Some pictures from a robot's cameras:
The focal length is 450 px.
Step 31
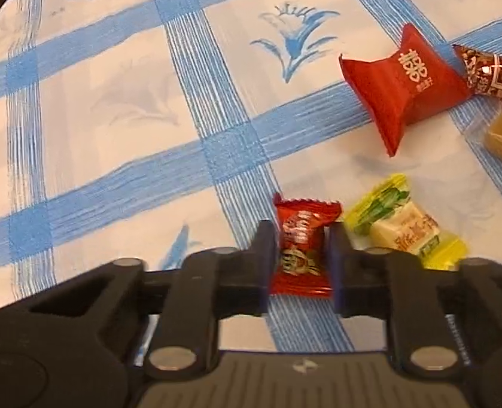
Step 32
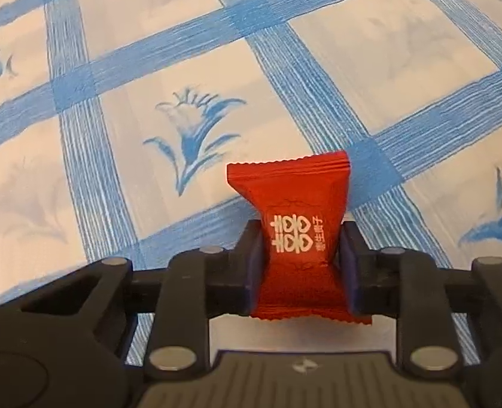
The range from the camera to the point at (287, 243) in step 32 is 146 millimeters.
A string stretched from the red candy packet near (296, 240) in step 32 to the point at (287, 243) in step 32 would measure 3 millimeters.
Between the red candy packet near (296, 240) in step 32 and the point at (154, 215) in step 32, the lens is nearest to the red candy packet near (296, 240) in step 32.
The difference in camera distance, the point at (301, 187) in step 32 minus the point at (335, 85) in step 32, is -56 millimeters.
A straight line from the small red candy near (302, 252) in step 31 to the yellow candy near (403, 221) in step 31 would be 46 millimeters long.
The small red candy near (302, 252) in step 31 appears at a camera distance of 151 millimeters.
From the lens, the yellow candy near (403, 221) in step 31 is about 168 millimeters away.
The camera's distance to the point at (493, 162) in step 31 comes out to 181 millimeters.
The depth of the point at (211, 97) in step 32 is 220 millimeters.
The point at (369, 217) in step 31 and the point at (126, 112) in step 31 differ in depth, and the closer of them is the point at (369, 217) in step 31.
